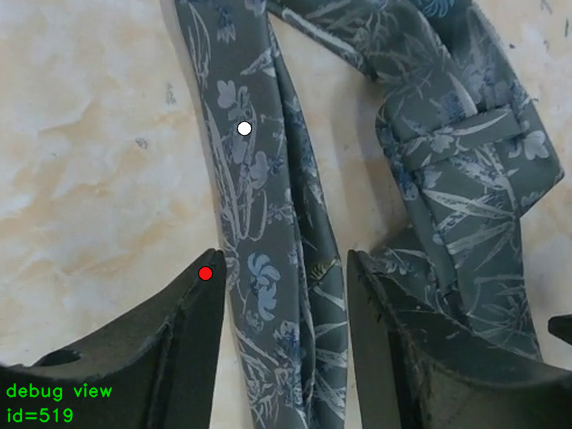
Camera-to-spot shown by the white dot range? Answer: 8.3 inches.
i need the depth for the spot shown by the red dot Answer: 5.0 inches.
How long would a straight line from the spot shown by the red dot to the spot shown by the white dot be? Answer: 3.8 inches.
